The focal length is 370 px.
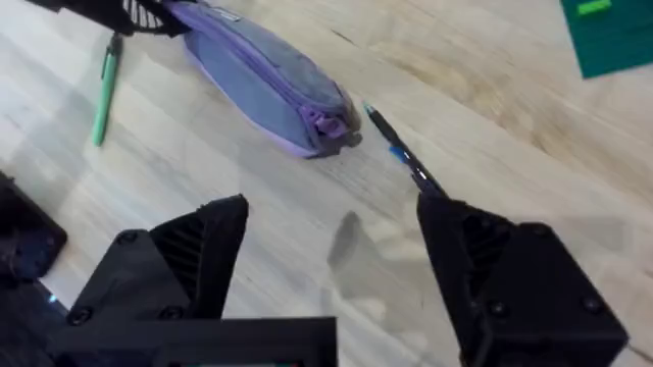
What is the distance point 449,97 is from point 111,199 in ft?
1.34

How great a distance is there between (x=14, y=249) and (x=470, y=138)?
553 millimetres

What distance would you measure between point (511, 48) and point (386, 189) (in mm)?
182

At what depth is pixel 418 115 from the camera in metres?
0.38

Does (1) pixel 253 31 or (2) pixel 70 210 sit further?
(2) pixel 70 210

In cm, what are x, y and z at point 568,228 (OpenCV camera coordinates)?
(21.4, 4.5, 33.6)

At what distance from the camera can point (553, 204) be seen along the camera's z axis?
34.1 cm

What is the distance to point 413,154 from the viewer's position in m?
0.37

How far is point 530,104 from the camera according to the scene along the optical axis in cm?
35.3

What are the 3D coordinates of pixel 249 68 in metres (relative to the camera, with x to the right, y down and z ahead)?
(-0.073, -0.098, 0.334)

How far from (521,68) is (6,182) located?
0.62 metres

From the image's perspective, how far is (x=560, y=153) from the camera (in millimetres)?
343

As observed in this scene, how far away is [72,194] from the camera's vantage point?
0.47 m

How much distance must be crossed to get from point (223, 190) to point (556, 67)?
35.9 centimetres

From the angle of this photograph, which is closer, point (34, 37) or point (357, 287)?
point (357, 287)

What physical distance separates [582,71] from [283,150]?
299 millimetres

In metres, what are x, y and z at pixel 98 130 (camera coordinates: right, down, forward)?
(-0.286, -0.059, 0.459)

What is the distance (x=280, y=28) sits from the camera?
0.42 m

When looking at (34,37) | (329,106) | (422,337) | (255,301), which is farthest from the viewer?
(34,37)

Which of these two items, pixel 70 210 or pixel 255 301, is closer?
pixel 255 301

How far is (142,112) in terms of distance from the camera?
0.45m

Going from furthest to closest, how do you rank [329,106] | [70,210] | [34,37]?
[34,37] → [70,210] → [329,106]

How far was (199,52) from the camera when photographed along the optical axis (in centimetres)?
38.2
